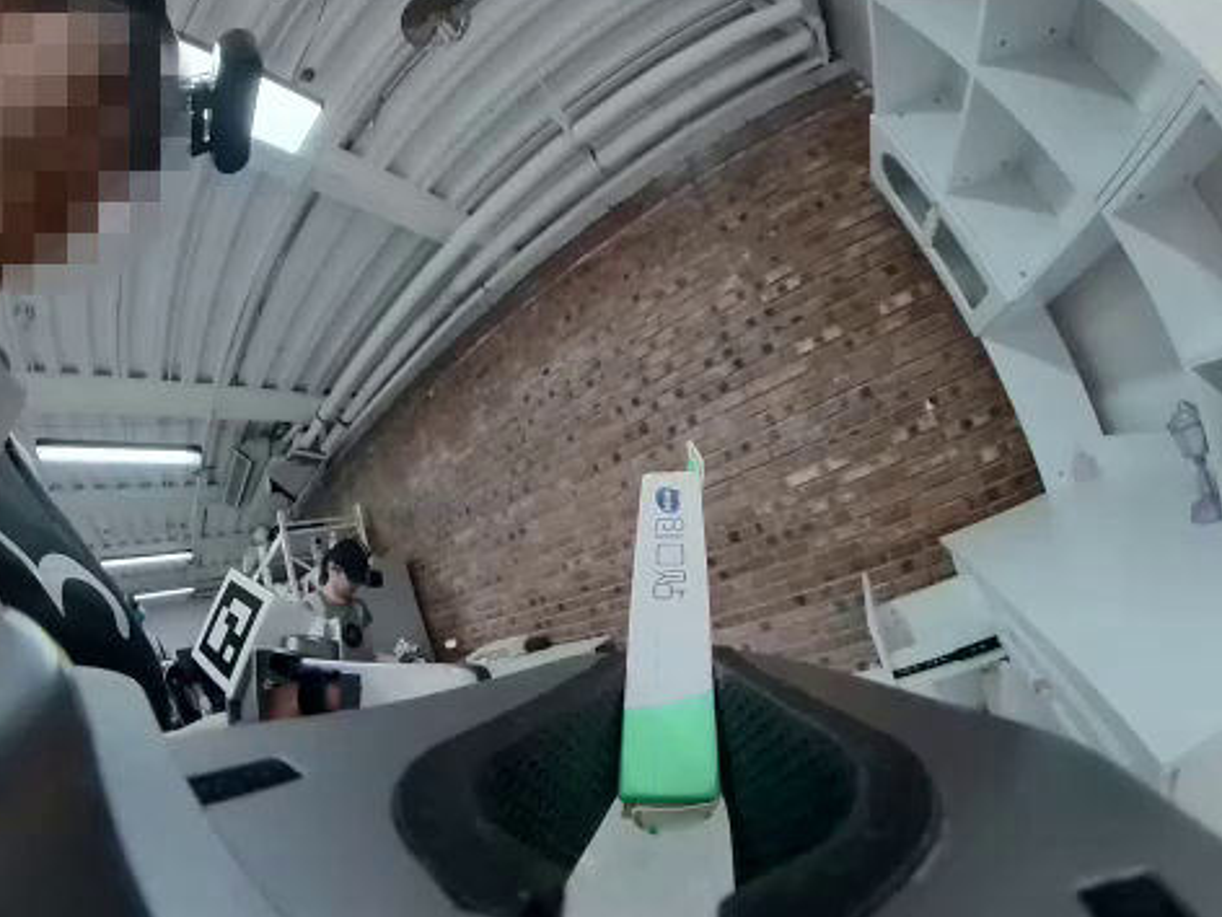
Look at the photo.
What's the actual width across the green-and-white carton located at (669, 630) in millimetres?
23 mm

